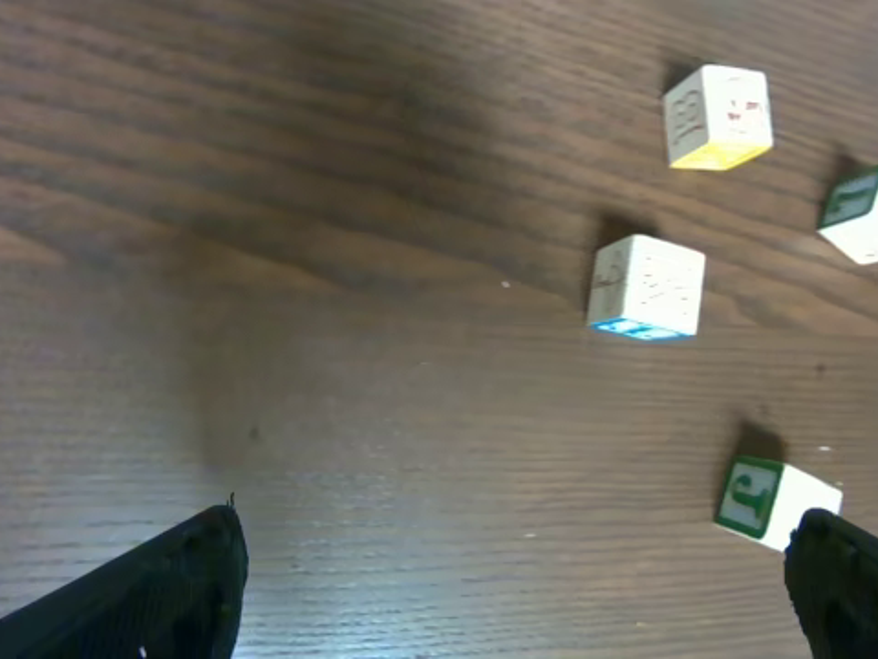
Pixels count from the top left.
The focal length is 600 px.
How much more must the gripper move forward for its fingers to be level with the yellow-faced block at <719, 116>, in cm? Around 16 centimeters
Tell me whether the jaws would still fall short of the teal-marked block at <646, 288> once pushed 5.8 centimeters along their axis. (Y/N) Y
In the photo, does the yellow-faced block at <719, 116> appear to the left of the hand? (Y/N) N
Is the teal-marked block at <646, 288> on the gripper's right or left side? Right
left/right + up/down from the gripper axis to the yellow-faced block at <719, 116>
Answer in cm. 8 centimeters right, 5 centimeters up
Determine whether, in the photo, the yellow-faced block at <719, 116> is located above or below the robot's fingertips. Above
